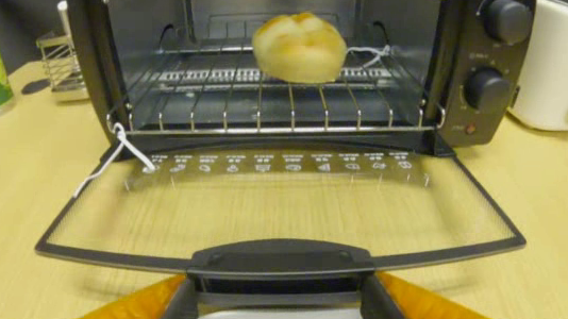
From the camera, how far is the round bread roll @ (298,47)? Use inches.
8.5 inches
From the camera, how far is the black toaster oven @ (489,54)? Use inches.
8.1 inches
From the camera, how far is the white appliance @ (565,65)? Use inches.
9.9 inches
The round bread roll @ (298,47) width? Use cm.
6.3 centimeters
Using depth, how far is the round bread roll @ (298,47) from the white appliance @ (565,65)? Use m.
0.279 meters
